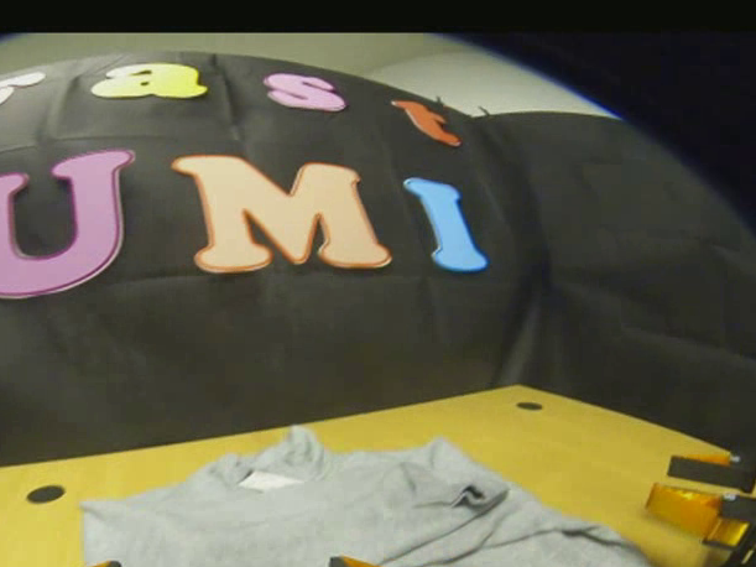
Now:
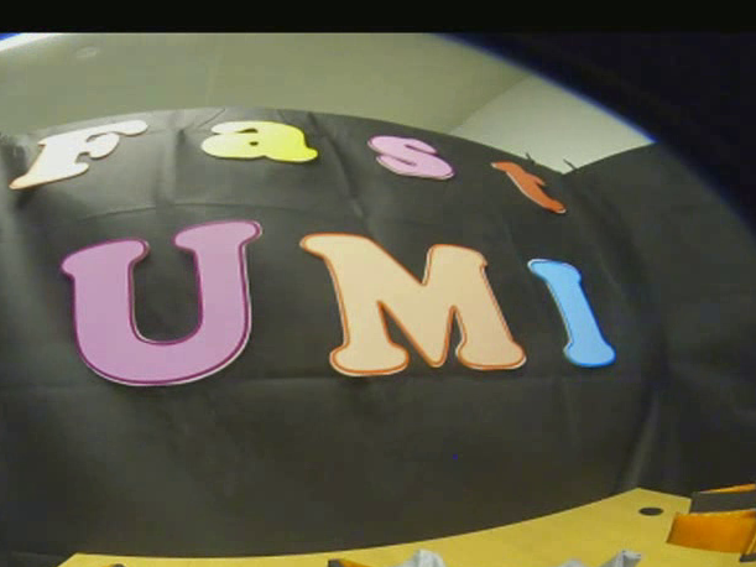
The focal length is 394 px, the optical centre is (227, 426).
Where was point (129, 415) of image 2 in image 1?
[15, 326]
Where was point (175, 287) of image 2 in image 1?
[52, 210]
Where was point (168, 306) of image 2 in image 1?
[47, 227]
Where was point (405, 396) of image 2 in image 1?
[269, 290]
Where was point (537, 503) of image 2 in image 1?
[409, 389]
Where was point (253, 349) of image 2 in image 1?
[124, 256]
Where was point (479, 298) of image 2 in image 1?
[347, 208]
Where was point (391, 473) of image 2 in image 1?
[261, 361]
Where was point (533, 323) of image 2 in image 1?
[402, 231]
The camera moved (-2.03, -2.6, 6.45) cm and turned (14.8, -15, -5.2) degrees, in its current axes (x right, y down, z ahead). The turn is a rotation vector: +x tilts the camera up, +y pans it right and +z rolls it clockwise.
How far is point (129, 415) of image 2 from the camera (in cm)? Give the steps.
In image 1: (15, 326)
Lens distortion: too large to triangulate
Depth by eye ≈ 57.3 cm
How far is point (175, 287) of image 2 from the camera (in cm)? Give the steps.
In image 1: (52, 210)
Lens distortion: too large to triangulate
Depth by eye ≈ 55.2 cm
